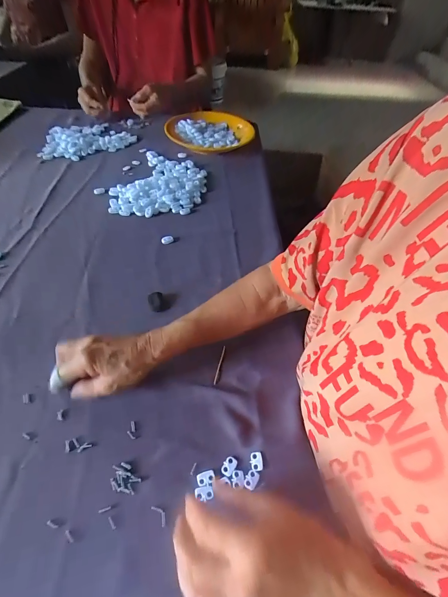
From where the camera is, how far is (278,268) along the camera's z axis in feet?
1.179

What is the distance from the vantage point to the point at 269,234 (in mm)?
670

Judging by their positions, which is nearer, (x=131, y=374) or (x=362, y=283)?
(x=362, y=283)

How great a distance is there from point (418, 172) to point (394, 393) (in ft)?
0.495

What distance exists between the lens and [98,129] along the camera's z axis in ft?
2.714

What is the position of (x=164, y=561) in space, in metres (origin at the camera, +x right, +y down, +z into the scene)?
(-0.054, 0.241, 0.273)

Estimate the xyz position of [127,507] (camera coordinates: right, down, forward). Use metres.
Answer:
(-0.097, 0.210, 0.297)

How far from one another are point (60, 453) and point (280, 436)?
0.807 ft

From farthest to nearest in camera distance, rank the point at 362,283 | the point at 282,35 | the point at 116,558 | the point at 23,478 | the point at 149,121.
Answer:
the point at 282,35 → the point at 149,121 → the point at 23,478 → the point at 116,558 → the point at 362,283

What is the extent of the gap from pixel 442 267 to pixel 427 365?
6.1cm

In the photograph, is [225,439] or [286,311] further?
[286,311]

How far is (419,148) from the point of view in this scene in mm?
198

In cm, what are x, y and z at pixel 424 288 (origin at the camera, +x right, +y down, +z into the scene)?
(12.8, -0.6, 18.9)

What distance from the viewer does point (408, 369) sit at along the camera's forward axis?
19.3cm

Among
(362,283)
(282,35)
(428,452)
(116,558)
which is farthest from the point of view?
(282,35)

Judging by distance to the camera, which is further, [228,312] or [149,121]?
[149,121]

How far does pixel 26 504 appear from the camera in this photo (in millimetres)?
293

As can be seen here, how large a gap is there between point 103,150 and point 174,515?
79.8 centimetres

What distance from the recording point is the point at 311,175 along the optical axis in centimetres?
112.0

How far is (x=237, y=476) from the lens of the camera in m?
0.320

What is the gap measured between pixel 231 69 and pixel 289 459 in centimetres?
262.7

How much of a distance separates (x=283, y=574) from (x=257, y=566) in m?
0.018

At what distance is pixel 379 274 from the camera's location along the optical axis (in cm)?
23.1
